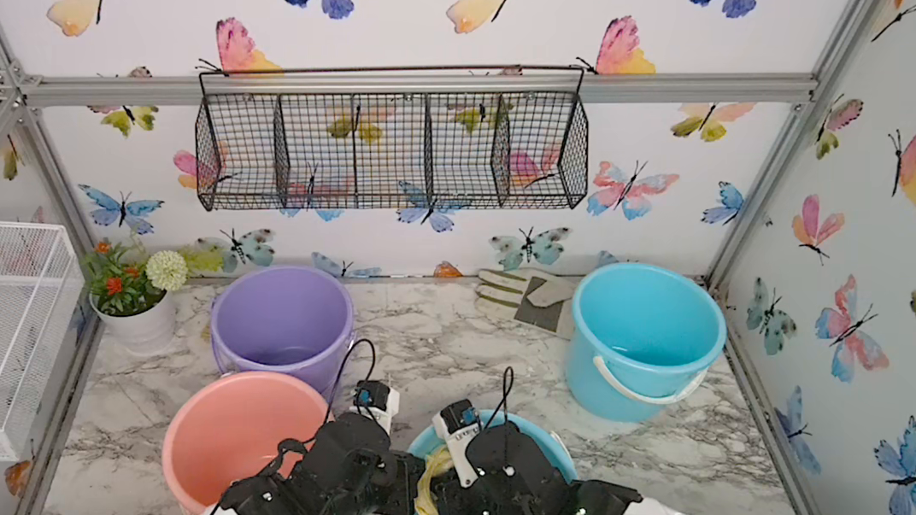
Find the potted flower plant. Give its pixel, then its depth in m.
(130, 295), 1.020 m
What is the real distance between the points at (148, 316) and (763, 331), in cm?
105.5
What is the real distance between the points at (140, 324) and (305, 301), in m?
0.30
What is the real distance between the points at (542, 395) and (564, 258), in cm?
31.8
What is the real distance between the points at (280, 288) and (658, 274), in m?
0.58
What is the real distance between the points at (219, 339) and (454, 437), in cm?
37.9
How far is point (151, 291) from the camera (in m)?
1.08
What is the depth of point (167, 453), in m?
0.79
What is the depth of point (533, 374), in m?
1.10
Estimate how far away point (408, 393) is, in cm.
107.8
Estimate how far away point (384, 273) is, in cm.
127.9
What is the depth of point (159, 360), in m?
1.12
